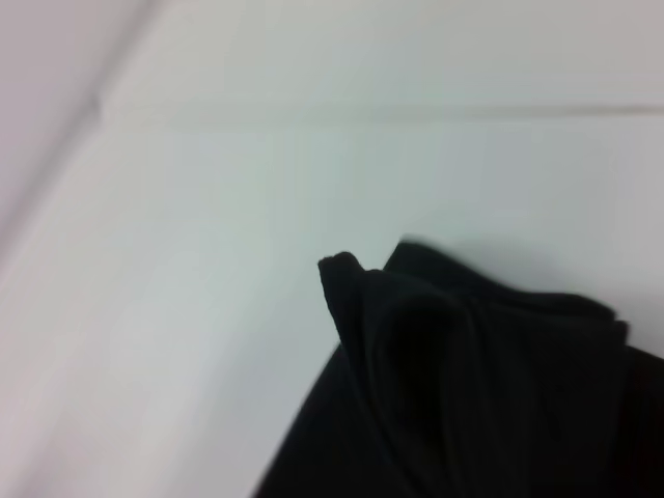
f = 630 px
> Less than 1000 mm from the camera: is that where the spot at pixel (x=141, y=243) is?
Yep.
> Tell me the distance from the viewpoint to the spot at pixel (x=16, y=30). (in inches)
About 26.9 in.
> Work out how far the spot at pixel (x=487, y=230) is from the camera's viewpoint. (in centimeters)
About 35.6 cm.
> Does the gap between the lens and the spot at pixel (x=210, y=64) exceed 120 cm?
Nope.
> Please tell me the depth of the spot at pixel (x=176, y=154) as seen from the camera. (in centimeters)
About 55.9 cm.
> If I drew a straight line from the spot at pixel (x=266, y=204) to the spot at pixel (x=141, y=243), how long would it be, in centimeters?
About 12.5 cm.
